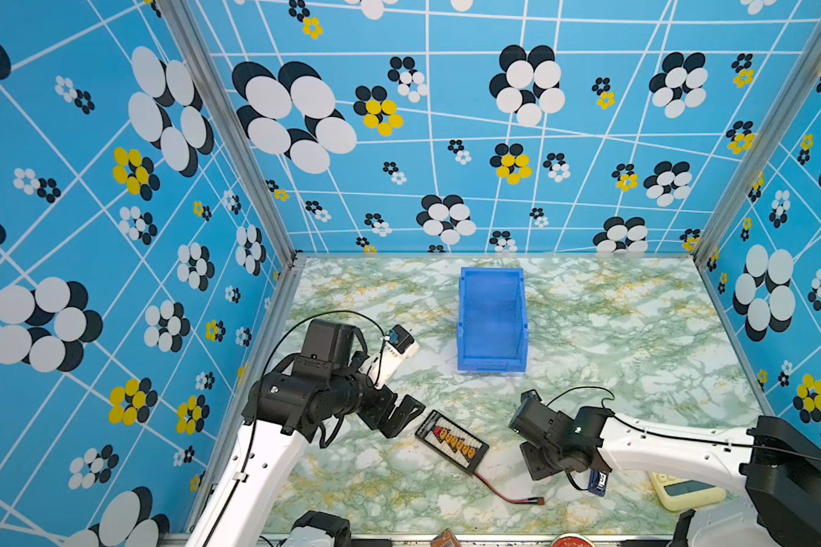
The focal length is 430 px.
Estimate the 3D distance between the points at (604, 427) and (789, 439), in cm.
20.5
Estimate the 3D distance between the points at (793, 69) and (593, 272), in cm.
59.3
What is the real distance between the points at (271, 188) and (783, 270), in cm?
122.4
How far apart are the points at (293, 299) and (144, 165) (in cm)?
47.9
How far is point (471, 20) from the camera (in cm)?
81.2
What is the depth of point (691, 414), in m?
0.923
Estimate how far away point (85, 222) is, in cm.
62.0
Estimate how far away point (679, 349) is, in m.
1.028
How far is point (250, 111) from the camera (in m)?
0.937
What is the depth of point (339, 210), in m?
1.152
